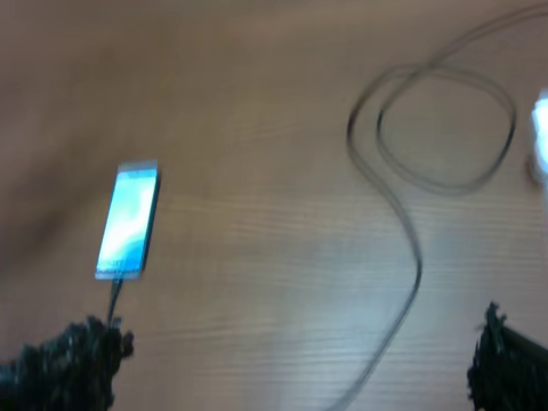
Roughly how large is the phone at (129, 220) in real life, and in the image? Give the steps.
Physical size ≈ 18.3 cm
Edge pixels: (118, 278), (141, 163)
Size in pixels = √((141 - 118)² + (278 - 163)²) = 117 px
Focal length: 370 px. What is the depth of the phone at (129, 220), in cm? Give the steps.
Depth = focal length × physical size / size in pixels = 370 × 18.3 / 117 = 57.9 cm
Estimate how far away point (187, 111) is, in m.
0.611
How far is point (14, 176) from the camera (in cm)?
64.7
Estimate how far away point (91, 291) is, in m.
0.523
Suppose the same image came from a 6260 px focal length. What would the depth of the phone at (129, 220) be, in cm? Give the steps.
Depth = focal length × physical size / size in pixels = 6260 × 18.3 / 117 = 979.1 cm
